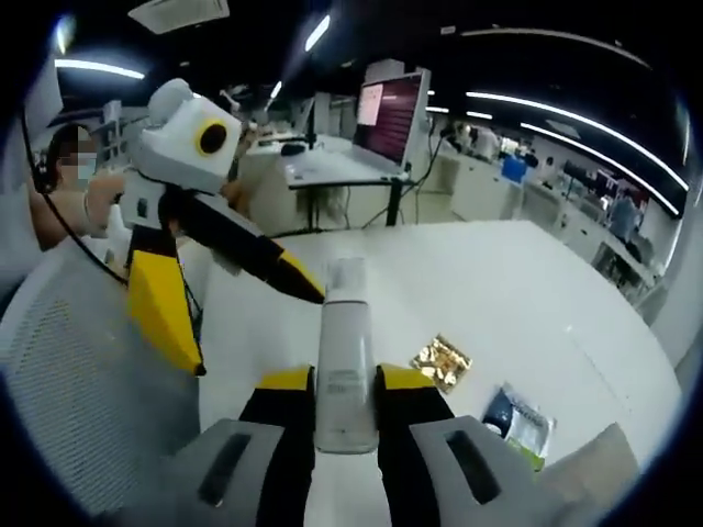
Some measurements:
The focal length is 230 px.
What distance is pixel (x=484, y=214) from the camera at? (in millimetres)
About 2253 mm.

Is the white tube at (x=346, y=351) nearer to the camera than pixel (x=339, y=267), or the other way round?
The white tube at (x=346, y=351).

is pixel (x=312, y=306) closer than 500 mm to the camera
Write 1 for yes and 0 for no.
1

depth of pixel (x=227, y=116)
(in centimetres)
About 12.5 cm.

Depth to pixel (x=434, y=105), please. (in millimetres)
About 3817 mm.

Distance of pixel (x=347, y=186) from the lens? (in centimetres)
About 45.7 cm.

